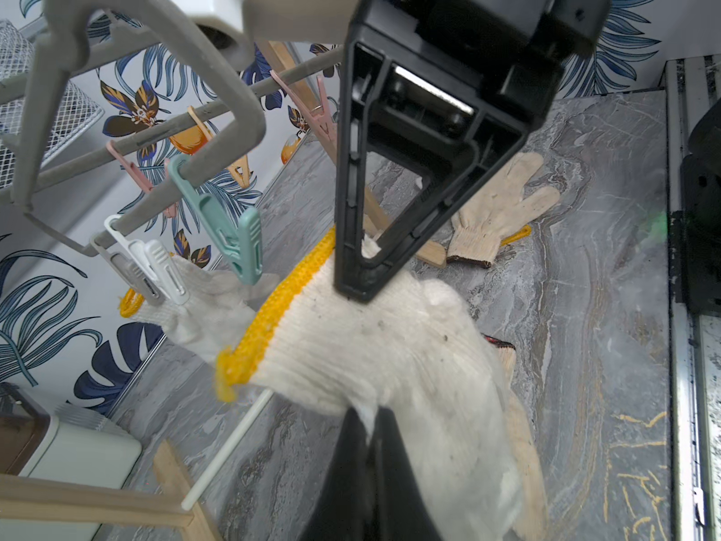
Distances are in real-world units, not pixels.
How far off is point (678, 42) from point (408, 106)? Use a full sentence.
Measured in 3D, the distance from point (408, 106) to point (678, 42) is 63.8 centimetres.
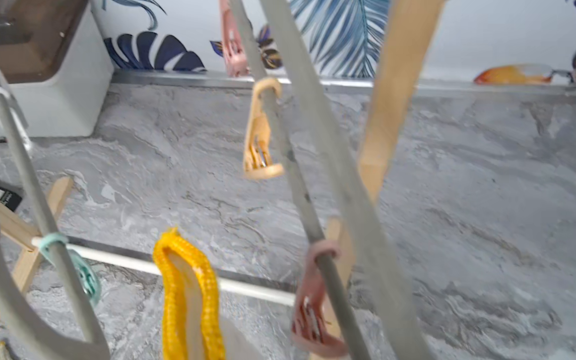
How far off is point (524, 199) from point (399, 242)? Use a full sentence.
Measured in 3D, the distance from point (399, 242) to point (524, 199) is 15.9 centimetres.
